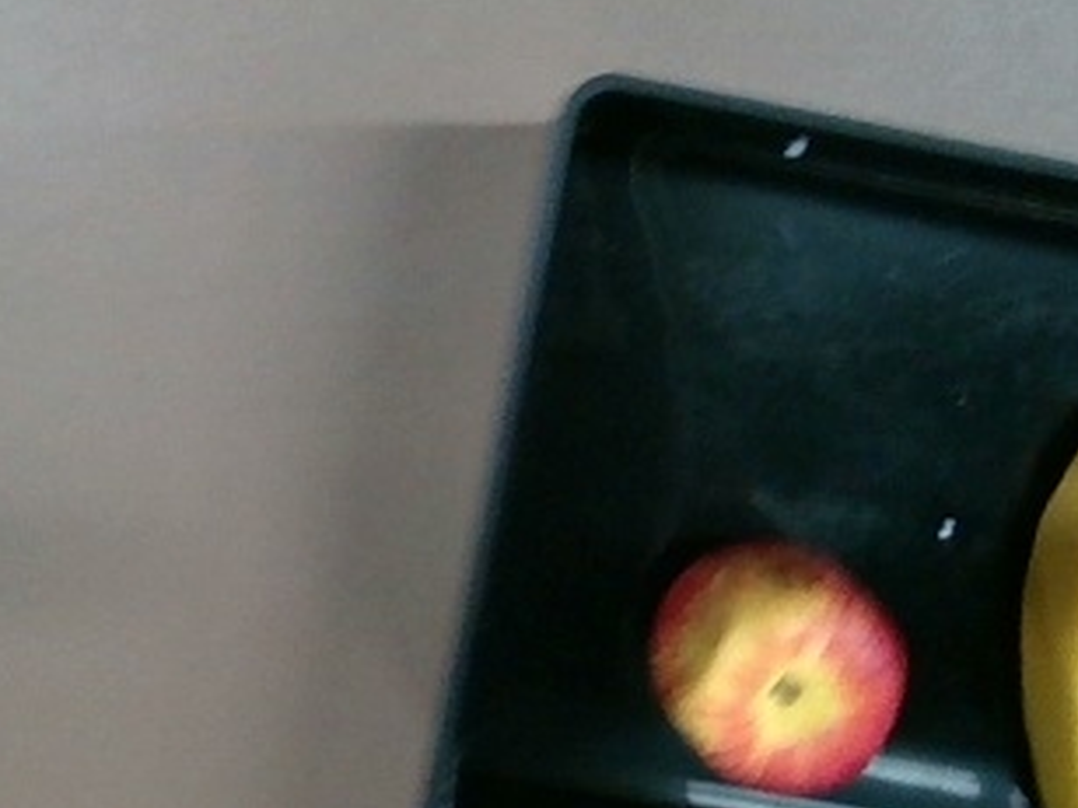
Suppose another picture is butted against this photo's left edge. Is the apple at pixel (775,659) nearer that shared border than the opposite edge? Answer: no
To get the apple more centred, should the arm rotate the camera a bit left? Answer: no
